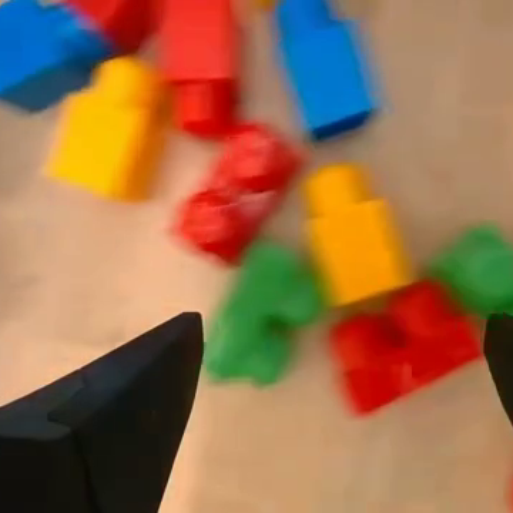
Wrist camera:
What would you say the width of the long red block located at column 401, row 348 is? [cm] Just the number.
3.5

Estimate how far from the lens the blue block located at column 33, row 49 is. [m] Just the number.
0.189

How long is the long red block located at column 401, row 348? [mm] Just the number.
57

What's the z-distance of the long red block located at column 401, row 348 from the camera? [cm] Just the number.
19.4

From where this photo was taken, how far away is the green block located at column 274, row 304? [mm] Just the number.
193

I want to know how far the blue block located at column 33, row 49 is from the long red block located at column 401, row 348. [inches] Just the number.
7.8

